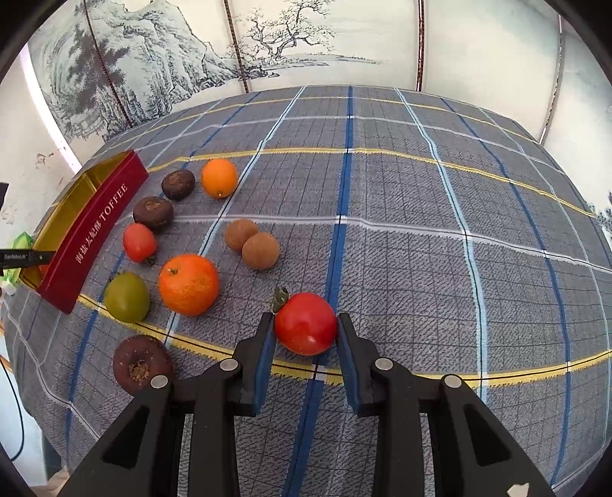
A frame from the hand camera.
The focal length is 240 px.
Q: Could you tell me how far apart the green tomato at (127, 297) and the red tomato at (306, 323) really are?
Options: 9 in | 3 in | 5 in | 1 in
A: 5 in
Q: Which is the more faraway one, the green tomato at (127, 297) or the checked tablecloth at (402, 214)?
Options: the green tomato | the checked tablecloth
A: the checked tablecloth
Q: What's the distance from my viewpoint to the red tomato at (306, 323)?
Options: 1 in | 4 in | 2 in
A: 4 in
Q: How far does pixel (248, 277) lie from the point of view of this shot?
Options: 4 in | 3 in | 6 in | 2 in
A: 6 in
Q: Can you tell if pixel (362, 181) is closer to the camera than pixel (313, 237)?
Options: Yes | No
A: No
